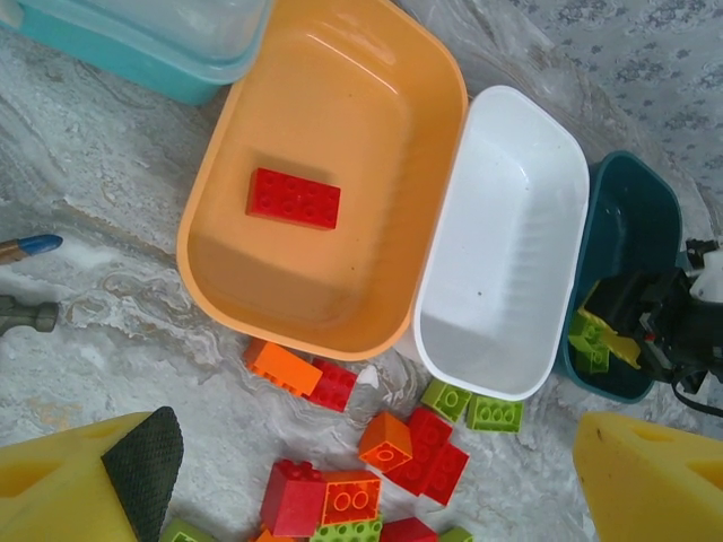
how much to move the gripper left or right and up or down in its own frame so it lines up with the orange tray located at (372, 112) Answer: Left 0.001 m and up 0.033 m.
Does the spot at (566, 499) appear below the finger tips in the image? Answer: Yes.
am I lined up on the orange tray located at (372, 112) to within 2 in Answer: Yes.
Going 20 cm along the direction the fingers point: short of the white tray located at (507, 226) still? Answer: Yes.
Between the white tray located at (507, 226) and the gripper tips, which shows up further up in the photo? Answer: The white tray located at (507, 226).
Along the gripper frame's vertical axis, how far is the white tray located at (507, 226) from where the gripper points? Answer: Down 0.080 m.
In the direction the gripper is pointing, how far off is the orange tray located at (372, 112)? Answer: About 0.321 m.
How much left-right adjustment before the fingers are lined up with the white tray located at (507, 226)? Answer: Right 0.137 m.
